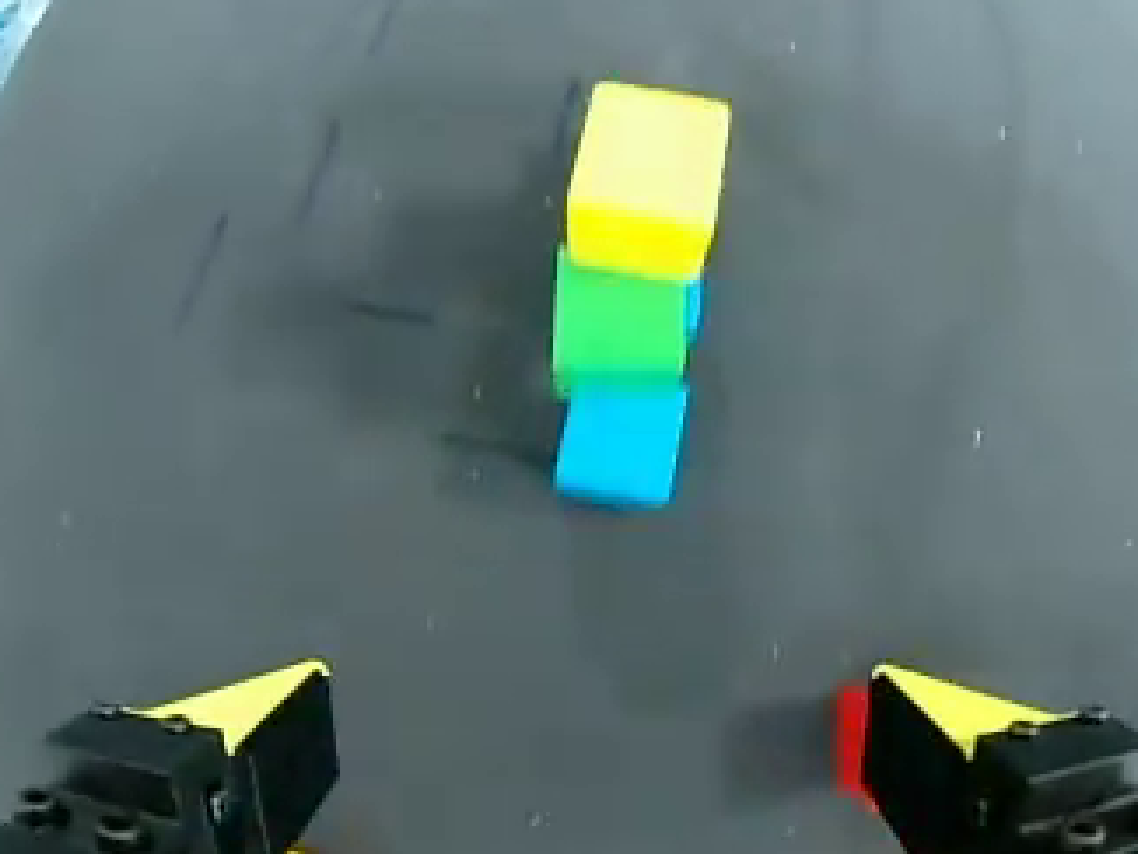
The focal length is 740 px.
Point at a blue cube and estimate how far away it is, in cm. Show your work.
Pixel: (621, 428)
Edge pixels: (564, 432), (678, 451)
Size in pixels = √((678 - 564)² + (451 - 432)²) = 116 px
Real size ≈ 3.0 cm
Depth = focal length × real size / size in pixels = 740 × 3.0 / 116 = 19.1 cm
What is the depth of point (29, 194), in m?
0.24
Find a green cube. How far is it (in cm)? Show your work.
Pixel: (621, 323)
Edge pixels: (554, 323), (688, 323)
Size in pixels = 688 - 554 = 134 px
Real size ≈ 3.1 cm
Depth = focal length × real size / size in pixels = 740 × 3.1 / 134 = 17.1 cm
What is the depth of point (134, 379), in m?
0.23
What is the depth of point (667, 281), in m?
0.17
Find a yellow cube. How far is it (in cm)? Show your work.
Pixel: (653, 145)
Edge pixels: (575, 170), (720, 194)
Size in pixels = √((720 - 575)² + (194 - 170)²) = 147 px
Real size ≈ 3.0 cm
Depth = focal length × real size / size in pixels = 740 × 3.0 / 147 = 15.1 cm
